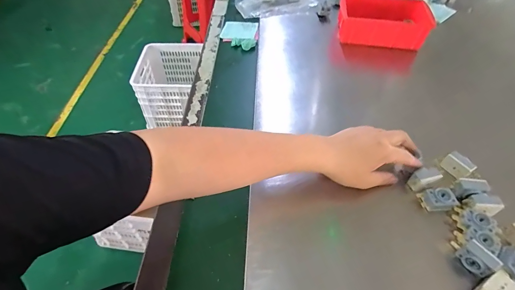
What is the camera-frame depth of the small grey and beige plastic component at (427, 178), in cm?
43.2
